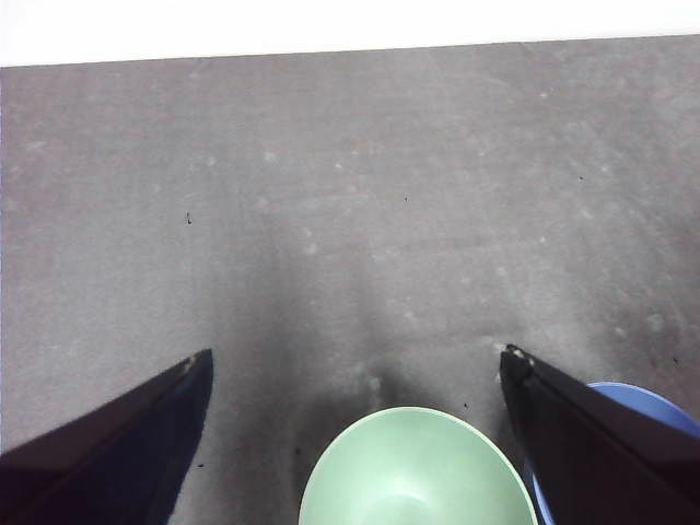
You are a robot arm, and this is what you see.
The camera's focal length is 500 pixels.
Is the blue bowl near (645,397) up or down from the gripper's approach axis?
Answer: down
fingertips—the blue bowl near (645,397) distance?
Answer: approx. 0.350 metres
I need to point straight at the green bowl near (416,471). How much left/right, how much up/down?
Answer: right by 0.043 metres, down by 0.206 metres
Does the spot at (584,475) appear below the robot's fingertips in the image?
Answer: yes
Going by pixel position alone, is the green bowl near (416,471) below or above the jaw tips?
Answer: below
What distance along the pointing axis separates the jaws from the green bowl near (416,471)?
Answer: approx. 0.181 metres
